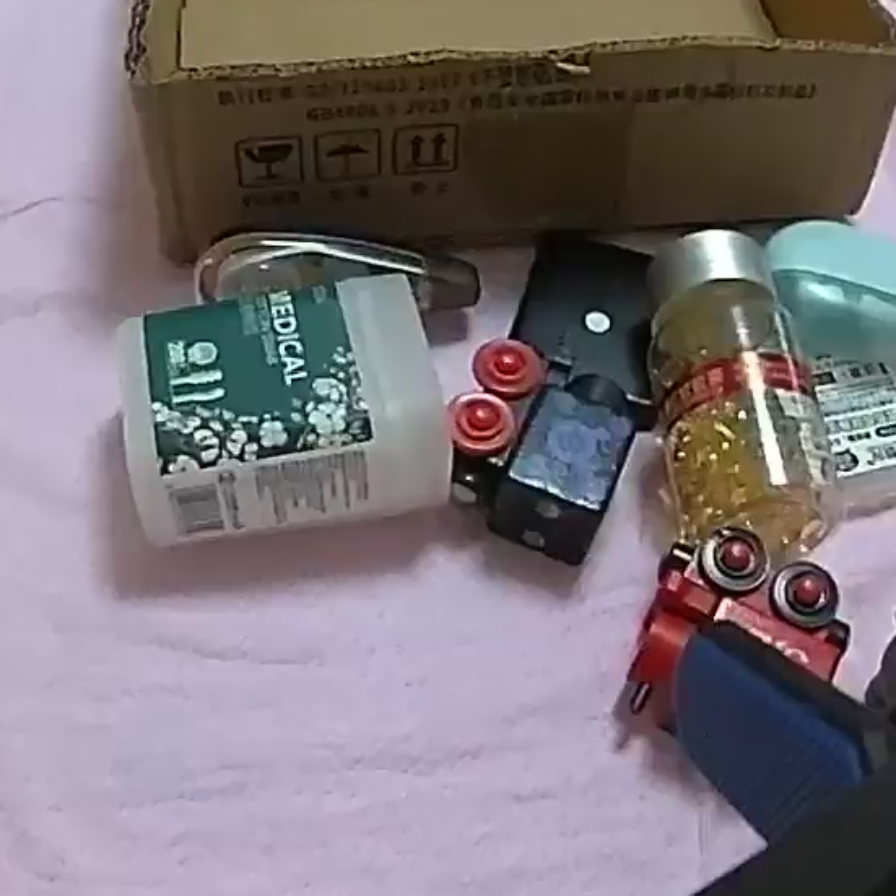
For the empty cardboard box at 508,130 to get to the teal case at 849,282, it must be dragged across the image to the right.
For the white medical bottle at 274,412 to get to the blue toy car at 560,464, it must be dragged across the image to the right.
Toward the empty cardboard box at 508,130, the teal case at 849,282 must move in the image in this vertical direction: up.
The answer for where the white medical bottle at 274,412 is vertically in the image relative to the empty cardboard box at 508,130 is down.
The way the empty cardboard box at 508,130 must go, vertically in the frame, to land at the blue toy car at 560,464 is down.
